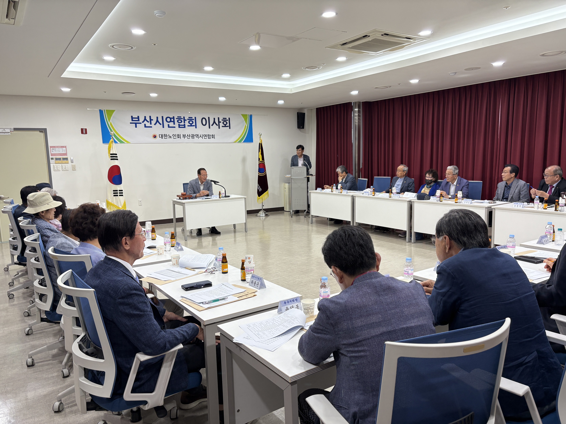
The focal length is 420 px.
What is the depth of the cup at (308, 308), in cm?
213.5
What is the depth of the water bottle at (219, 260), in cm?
300.6
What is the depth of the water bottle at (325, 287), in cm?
222.9
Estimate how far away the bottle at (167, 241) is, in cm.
371.5
